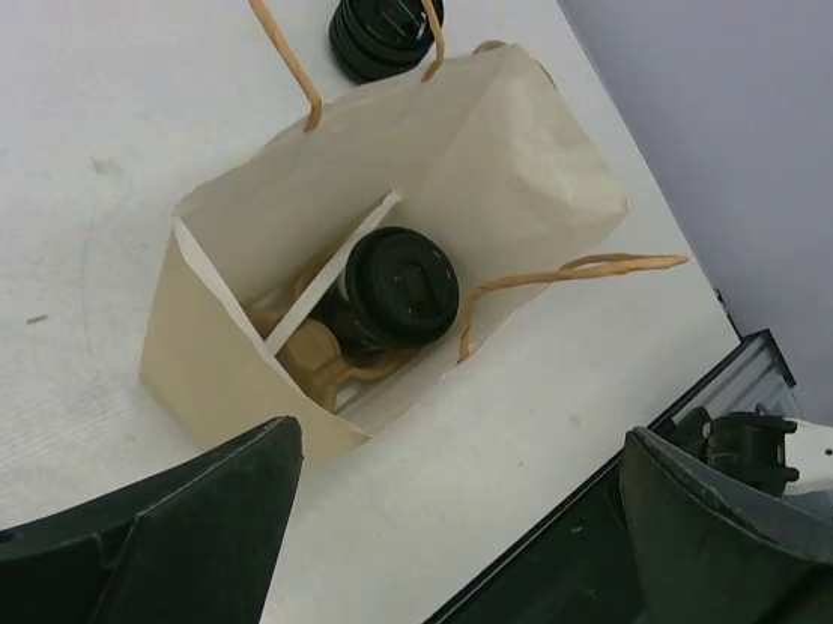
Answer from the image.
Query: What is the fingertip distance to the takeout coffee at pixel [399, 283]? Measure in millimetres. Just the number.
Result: 282
